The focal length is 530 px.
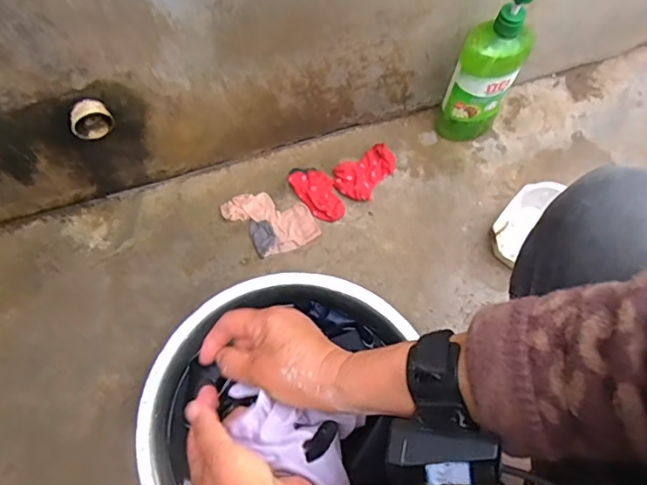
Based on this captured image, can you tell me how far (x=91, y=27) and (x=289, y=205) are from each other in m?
0.355

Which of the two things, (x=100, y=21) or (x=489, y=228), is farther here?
(x=489, y=228)

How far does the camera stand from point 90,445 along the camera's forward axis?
0.668 m

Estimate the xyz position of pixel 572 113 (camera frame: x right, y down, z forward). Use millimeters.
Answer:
(414, -214, 886)

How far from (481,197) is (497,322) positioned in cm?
51.8

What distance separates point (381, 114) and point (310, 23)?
0.242 m

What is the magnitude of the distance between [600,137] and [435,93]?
276mm

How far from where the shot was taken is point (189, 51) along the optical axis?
639 mm

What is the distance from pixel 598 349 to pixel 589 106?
715 mm

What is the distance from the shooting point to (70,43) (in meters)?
0.575

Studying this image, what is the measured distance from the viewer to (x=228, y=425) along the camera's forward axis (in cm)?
38.0

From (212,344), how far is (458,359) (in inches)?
7.73

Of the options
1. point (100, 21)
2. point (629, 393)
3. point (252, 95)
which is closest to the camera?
point (629, 393)

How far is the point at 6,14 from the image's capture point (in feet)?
1.720

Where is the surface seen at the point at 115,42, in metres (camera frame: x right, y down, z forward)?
(-0.232, -0.223, 0.593)

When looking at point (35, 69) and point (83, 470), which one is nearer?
point (35, 69)

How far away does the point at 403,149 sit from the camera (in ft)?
2.802

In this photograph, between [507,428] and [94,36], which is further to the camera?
[94,36]

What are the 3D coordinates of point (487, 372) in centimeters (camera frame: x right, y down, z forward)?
(10.1, 8.0, 32.6)

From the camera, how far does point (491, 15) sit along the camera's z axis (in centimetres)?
75.8

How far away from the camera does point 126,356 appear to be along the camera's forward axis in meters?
0.717

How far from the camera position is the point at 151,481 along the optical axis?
0.560 m

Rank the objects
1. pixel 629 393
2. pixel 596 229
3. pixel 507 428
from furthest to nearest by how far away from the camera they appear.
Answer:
pixel 596 229 > pixel 507 428 > pixel 629 393
